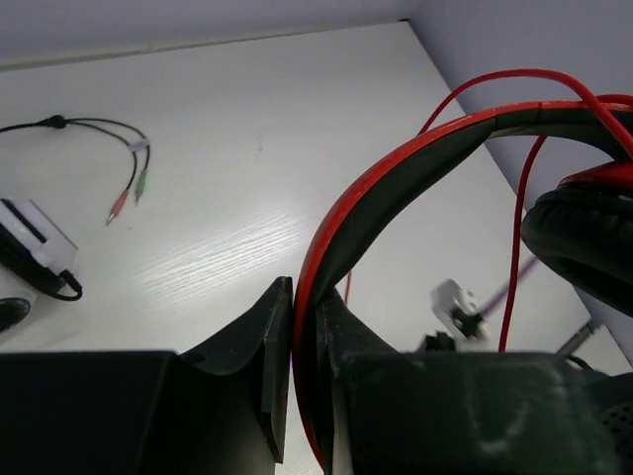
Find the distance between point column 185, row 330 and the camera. Roughly 45.1 centimeters
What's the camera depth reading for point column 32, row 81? Roughly 47.7 centimeters
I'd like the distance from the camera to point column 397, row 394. Roughly 3.1 centimeters
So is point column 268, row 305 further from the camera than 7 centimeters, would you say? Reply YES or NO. YES
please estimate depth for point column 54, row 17 Roughly 46.4 centimeters
